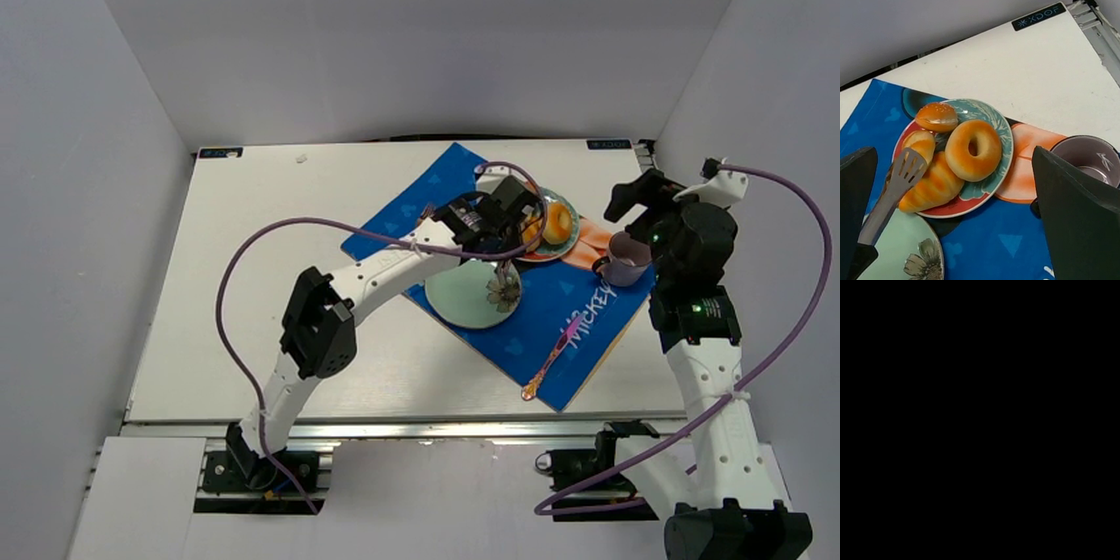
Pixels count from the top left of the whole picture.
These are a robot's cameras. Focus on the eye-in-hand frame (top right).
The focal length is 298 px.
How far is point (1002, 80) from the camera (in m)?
0.570
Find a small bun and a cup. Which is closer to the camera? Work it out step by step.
Small bun: pixel (937, 118), depth ≈ 47.7 cm
Cup: pixel (1091, 157), depth ≈ 37.8 cm
Compare the depths: 37.8 < 47.7
Answer: cup
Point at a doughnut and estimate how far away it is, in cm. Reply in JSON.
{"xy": [977, 150], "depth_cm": 44.2}
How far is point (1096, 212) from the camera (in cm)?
8.0
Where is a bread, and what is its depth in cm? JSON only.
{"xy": [934, 184], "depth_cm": 43.2}
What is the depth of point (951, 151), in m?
0.429
